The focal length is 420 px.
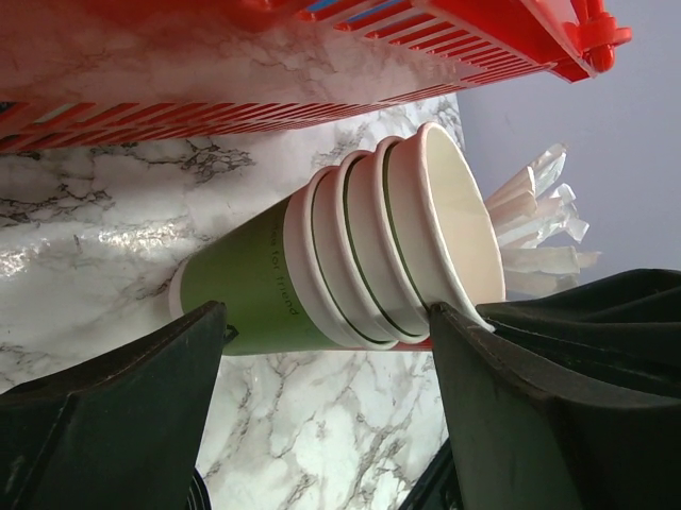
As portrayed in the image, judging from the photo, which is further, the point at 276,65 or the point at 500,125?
the point at 500,125

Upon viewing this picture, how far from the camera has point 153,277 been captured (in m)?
0.255

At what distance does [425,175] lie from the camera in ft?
0.450

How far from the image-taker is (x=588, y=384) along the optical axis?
76mm

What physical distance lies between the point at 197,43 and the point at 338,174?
0.227 ft

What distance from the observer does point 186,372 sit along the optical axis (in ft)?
0.373

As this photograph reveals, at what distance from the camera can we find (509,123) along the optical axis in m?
0.779

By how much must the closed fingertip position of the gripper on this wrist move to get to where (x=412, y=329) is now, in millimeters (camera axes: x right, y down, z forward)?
(33, 8, 11)

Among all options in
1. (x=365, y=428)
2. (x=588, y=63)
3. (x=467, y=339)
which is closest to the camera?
(x=467, y=339)

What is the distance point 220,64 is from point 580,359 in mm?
155

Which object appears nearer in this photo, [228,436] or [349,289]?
[349,289]

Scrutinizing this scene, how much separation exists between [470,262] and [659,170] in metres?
0.660

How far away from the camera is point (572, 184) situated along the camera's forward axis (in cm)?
73.7

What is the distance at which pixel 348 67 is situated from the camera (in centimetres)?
16.6

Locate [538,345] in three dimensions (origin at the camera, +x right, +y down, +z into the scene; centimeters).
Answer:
(7.2, 3.2, 15.3)

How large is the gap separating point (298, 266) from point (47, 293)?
0.141 meters

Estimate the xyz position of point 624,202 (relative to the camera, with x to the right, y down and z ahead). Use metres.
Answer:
(0.476, -0.098, 0.699)

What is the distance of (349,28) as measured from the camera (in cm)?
11.9

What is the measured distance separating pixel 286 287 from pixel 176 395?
6.8cm

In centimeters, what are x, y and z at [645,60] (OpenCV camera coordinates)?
(47.8, -31.7, 65.3)

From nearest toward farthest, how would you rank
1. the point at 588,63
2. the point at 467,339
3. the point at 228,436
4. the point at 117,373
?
the point at 117,373, the point at 467,339, the point at 588,63, the point at 228,436

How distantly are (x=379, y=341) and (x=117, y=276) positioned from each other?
159mm

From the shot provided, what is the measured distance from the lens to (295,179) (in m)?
0.374

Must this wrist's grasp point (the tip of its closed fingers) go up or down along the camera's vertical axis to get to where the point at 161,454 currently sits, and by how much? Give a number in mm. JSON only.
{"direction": "down", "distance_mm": 28}

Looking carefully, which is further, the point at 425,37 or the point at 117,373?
the point at 425,37

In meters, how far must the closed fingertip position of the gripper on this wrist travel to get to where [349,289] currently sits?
0.013

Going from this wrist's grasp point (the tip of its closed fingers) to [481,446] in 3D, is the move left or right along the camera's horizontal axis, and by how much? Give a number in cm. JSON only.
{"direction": "right", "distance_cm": 3.8}
